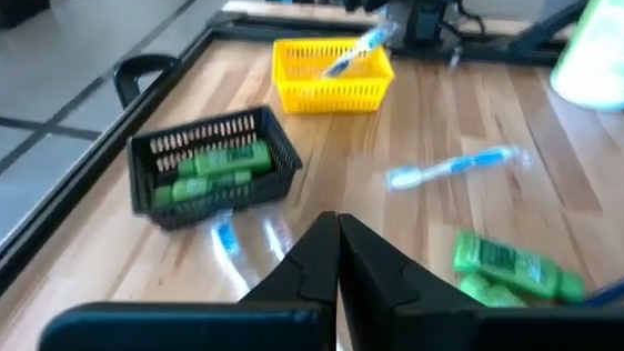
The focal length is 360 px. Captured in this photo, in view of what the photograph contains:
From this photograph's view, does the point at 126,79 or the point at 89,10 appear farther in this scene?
the point at 89,10

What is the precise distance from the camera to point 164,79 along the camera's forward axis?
1.731ft

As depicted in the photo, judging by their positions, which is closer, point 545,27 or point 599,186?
point 599,186

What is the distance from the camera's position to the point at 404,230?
0.355m

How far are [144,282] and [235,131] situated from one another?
0.186 meters

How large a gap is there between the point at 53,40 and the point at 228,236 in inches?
126.64

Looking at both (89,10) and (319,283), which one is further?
(89,10)

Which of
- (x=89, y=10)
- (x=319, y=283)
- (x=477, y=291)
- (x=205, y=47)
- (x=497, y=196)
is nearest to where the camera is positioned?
(x=319, y=283)

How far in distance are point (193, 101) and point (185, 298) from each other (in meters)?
0.304

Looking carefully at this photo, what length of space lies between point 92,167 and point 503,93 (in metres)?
0.555

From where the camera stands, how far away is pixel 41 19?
2.952m

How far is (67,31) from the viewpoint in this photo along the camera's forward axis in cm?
279.5

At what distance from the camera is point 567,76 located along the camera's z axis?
0.506 meters

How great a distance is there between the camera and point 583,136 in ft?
1.512

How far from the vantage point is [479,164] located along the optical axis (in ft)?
1.385

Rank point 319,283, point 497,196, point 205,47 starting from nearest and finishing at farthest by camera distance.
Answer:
point 319,283 → point 497,196 → point 205,47

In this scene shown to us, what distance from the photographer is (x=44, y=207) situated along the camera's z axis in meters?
0.351

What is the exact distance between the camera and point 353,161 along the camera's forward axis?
16.80 inches

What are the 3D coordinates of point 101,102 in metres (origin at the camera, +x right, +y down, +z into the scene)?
(-1.243, -0.430, 2.079)

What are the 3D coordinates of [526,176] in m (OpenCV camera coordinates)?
(0.243, 0.001, 0.411)

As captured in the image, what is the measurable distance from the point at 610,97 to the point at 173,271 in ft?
1.902

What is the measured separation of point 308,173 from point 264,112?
0.279 ft

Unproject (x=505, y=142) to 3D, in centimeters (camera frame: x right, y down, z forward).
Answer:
(24.1, -4.1, 45.2)
